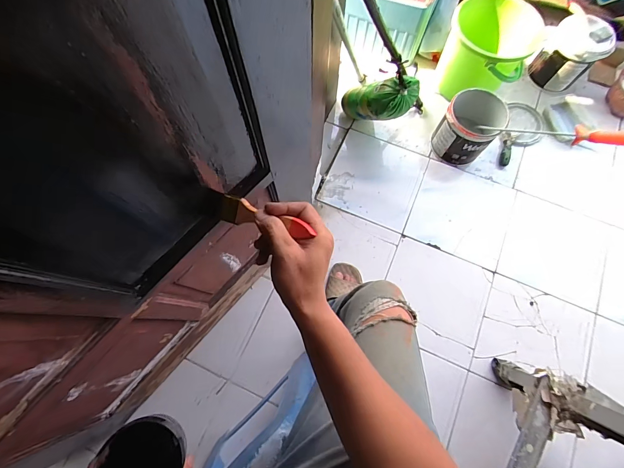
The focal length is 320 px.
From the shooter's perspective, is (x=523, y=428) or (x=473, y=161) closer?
(x=523, y=428)

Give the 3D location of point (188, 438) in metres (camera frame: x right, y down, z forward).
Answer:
(-0.320, 0.531, 0.851)

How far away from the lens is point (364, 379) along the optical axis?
1.047ft

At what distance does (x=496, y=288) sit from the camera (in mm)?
981

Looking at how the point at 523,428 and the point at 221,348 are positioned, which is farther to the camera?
the point at 221,348

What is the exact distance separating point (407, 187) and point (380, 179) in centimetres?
9.5

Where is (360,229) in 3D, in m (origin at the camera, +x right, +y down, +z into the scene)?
(0.156, -0.014, 1.024)

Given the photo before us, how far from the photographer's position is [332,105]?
1203mm

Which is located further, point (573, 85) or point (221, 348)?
point (573, 85)

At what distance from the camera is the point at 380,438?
0.307 metres

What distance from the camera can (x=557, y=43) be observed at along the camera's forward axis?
3.816ft

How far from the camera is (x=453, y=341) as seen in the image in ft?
3.077

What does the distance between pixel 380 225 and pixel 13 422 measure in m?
0.896

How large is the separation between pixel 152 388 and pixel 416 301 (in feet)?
2.492

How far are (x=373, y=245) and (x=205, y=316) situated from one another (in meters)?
0.530

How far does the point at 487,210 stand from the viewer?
99.5 centimetres

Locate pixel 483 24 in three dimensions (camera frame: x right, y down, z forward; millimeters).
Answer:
(656, -800, 1201)

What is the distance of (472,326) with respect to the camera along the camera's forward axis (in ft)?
3.065

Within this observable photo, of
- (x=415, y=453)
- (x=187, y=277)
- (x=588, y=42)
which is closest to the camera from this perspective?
(x=415, y=453)

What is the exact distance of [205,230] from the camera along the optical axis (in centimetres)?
50.4

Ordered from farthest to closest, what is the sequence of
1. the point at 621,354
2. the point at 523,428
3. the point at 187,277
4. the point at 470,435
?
1. the point at 621,354
2. the point at 470,435
3. the point at 523,428
4. the point at 187,277

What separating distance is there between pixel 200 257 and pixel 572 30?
149.4 cm

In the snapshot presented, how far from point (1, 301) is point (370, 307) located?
41.8cm
